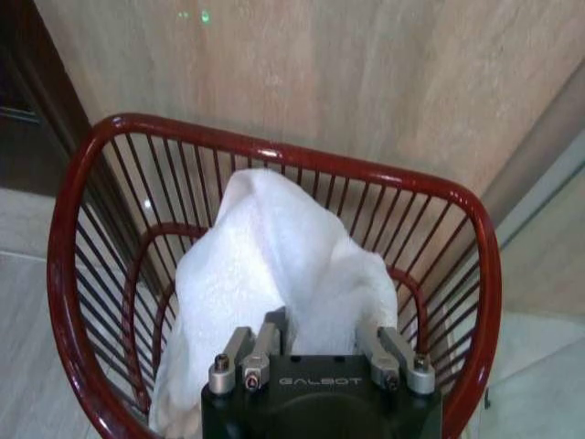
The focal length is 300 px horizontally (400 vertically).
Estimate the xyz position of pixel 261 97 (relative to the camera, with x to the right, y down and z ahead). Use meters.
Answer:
(-0.032, -0.094, 0.299)

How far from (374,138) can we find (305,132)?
7.1 centimetres

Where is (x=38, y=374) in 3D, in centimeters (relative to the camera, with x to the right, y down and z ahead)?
(-50.6, 22.7, 58.8)

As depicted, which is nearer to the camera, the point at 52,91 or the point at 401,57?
the point at 401,57

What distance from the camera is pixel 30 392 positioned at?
574 millimetres

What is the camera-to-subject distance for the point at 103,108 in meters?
0.342

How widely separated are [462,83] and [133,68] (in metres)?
0.317

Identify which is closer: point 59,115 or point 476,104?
point 476,104

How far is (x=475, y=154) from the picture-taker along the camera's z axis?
0.310 meters

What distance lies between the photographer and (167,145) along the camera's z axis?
13.06 inches

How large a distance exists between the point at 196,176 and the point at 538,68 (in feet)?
1.159

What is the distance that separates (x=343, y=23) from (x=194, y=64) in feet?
0.474

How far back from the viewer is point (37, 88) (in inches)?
12.44

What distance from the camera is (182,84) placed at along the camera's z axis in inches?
12.01

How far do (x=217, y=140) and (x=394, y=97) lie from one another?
0.179 metres

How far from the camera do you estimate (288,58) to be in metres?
0.271

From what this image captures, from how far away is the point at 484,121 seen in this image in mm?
285

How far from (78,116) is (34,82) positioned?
48 millimetres

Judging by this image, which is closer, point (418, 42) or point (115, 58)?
point (418, 42)

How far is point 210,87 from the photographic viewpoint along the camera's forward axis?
302mm

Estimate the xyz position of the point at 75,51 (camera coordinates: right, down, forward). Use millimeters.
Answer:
(-224, -131, 304)
